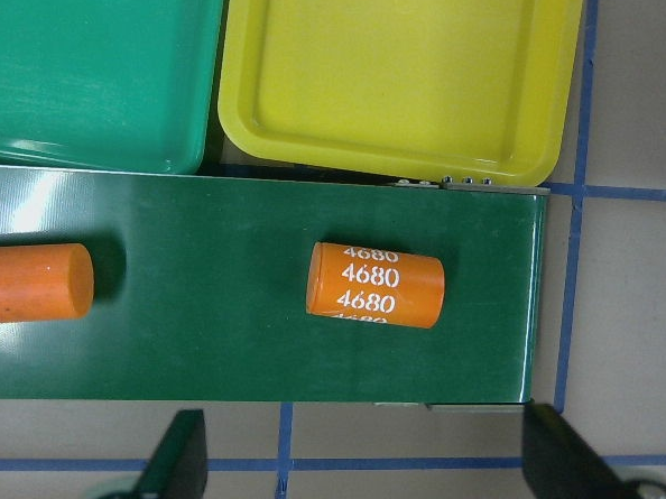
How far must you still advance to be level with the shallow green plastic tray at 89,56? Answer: 10 in
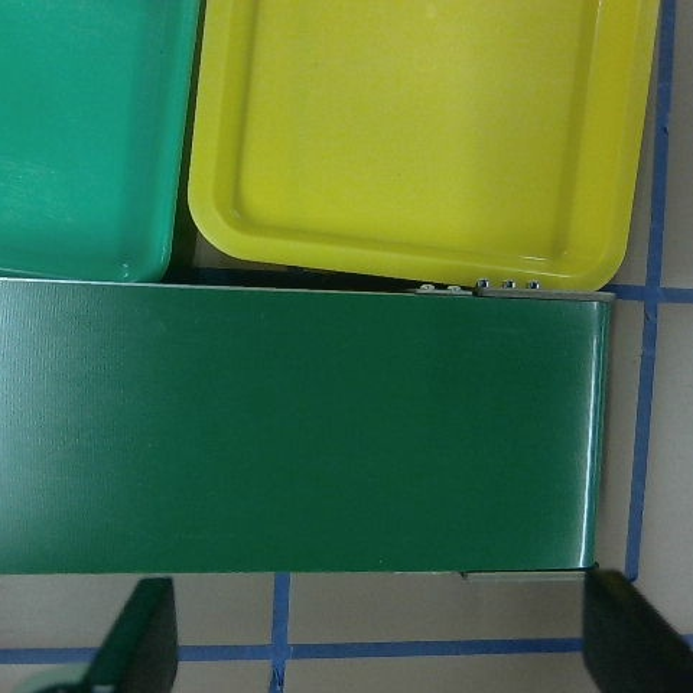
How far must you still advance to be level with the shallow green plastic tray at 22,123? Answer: 10 in
